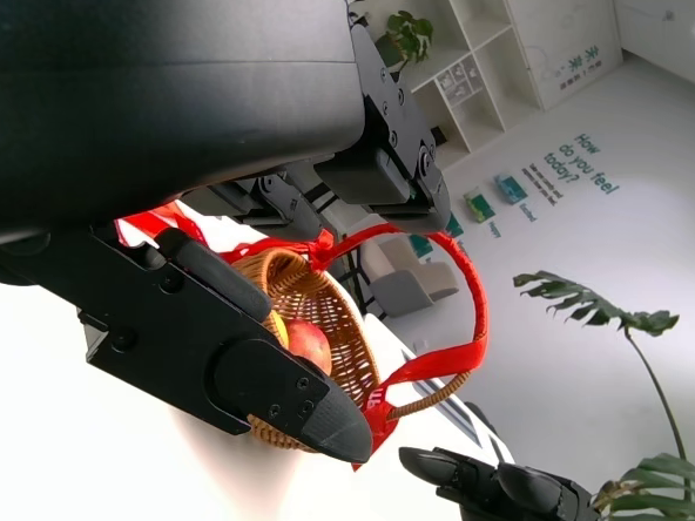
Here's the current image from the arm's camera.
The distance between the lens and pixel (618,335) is 2.564 meters.
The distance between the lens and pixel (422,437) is 0.717 meters.
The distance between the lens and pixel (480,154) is 3.838 meters.
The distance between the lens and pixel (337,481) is 0.435 meters.
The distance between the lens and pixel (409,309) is 3.010 meters.
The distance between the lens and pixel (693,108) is 3.068 meters.
